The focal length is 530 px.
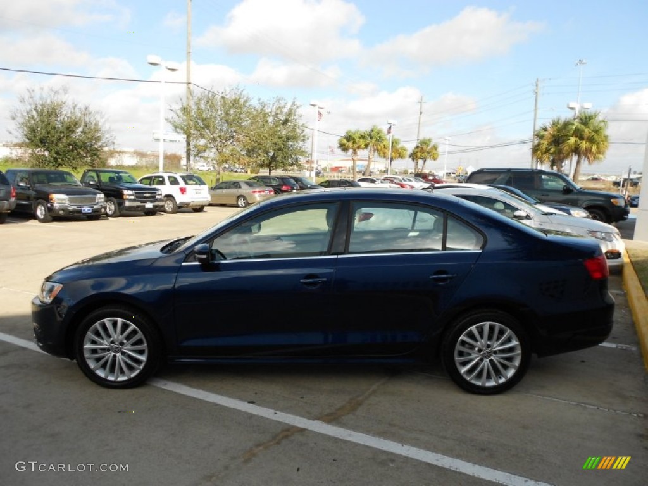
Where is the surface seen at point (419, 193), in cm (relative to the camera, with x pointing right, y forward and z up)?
(80, 441, 41)

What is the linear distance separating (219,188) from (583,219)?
1959cm

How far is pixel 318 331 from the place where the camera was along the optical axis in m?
4.09

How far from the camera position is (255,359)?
4.17 m

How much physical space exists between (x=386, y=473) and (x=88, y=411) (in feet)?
7.35

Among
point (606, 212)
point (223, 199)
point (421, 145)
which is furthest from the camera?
point (421, 145)

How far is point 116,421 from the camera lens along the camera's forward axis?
372cm

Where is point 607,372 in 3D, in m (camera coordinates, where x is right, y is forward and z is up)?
(2.59, 4.82, -1.18)

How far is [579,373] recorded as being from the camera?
4785mm

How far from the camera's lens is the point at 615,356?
5250 mm

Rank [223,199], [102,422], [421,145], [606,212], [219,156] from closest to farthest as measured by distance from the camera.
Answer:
[102,422] < [606,212] < [223,199] < [219,156] < [421,145]

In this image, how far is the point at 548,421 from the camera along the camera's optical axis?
381 centimetres

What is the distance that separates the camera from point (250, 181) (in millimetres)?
26359

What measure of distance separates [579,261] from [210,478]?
10.3ft

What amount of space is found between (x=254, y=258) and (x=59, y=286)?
1.60 meters

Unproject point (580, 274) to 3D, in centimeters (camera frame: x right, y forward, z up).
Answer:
(202, 415, -25)

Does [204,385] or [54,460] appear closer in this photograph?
[54,460]

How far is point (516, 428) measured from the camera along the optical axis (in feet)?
12.1

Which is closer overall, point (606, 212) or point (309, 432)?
point (309, 432)

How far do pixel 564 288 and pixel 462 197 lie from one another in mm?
5462

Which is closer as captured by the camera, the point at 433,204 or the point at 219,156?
the point at 433,204

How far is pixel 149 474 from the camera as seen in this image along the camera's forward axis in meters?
3.08

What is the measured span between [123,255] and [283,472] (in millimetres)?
2453
